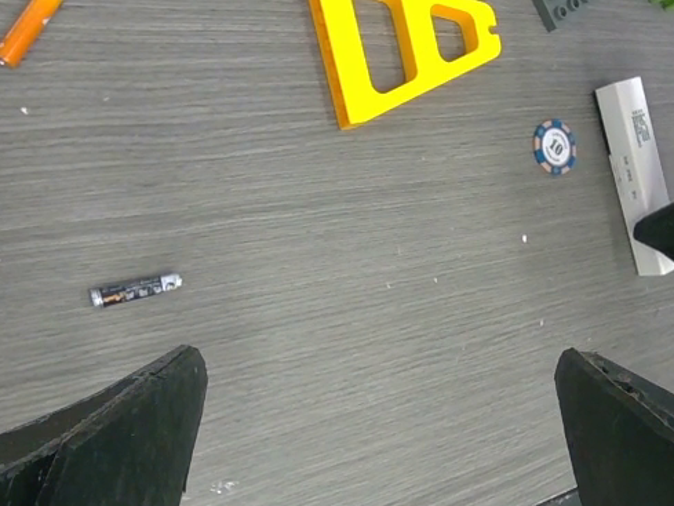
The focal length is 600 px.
What is the distance between the camera and the surface at column 659, row 104 (centimetres)? Just the number.

47.9

What distance separates the surface at column 484, row 124 from the surface at column 563, row 304 (centimetres)? Just the number.

14.3

How far from the camera would you say the surface at column 324, row 469 is (centimetres)? Just the number.

34.5

Say whether the surface at column 563, row 304 is located less than 88 cm from the camera that shot this. True or false?

True

Estimate how far from the lens the surface at column 484, row 124 is. Report lengths in centimetres. Just the number.

40.5

is the camera less than 90 cm away from the surface at column 513, row 426
True or false?

True

